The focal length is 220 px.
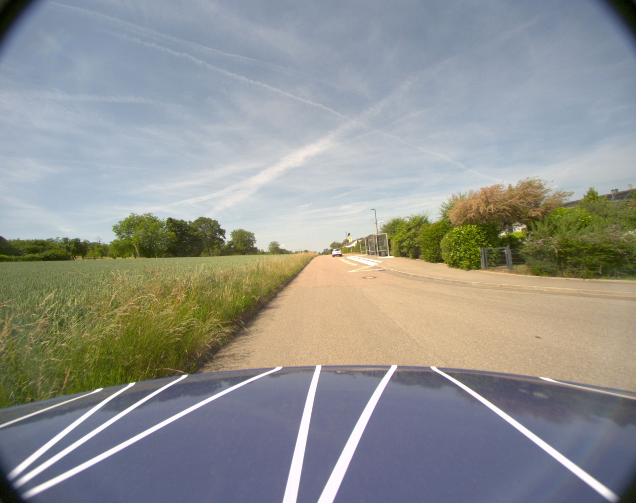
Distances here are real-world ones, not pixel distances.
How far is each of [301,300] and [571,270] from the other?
34.2ft

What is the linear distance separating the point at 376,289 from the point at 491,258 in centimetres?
674

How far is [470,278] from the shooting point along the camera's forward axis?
1018 centimetres

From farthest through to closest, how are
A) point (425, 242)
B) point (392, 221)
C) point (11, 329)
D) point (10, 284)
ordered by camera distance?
1. point (392, 221)
2. point (425, 242)
3. point (10, 284)
4. point (11, 329)

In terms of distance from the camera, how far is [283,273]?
11381 mm

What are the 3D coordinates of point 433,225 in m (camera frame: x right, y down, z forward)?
(8.97, -2.28, 17.59)

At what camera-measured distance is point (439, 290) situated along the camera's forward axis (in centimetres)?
869

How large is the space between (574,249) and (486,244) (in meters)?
3.15

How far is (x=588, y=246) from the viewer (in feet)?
26.6

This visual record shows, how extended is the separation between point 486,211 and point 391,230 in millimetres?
16223

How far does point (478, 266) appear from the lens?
11.3 meters

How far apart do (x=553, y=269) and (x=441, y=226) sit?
23.0ft

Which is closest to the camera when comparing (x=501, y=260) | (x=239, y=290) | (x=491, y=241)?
(x=239, y=290)

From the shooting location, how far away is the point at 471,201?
1111 centimetres

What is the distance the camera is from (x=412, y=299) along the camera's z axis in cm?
756

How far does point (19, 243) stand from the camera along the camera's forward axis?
57.0 m

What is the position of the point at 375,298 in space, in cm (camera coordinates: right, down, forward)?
(194, 155, 775)

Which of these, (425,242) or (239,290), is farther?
(425,242)

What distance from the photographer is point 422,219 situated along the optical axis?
17378 millimetres

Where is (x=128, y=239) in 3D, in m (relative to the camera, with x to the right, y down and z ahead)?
(-51.82, -3.97, 60.81)

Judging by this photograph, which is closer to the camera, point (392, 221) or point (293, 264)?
point (293, 264)

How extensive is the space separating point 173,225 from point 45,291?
76.0 metres

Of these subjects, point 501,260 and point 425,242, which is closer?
point 501,260
